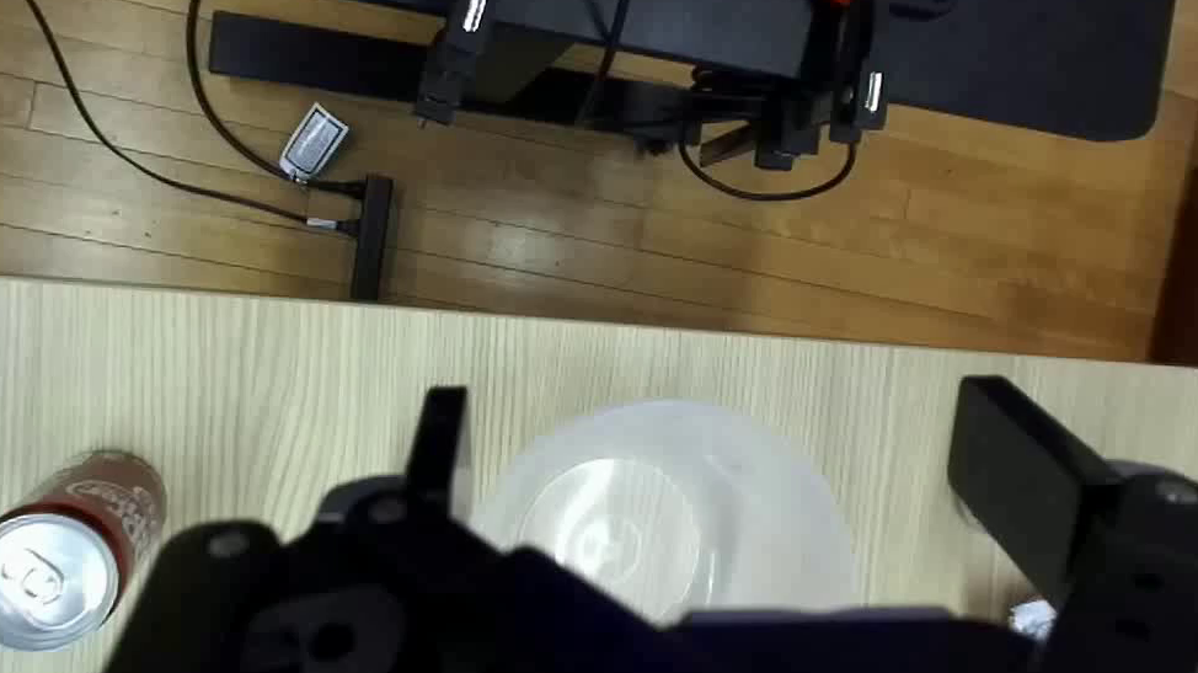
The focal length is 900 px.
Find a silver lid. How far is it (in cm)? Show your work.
Location: (39, 581)
Edge pixels: (41, 513), (41, 650)
Apparent size = 650 - 513 = 137 px
Real size ≈ 5.3 cm
Distance from the camera = focal length · real size / apparent size = 900 · 5.3 / 137 = 34.8 cm
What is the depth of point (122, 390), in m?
0.438
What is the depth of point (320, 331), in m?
0.458
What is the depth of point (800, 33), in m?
0.482
